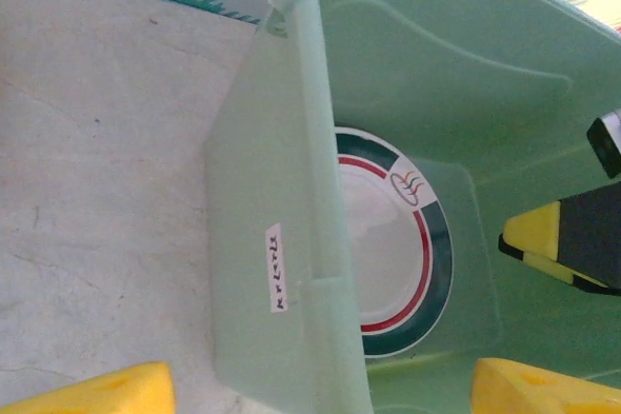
gripper centering move for the bin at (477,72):
0.120 meters right; 0.040 meters up
the bin distance along gripper axis:
0.261 meters
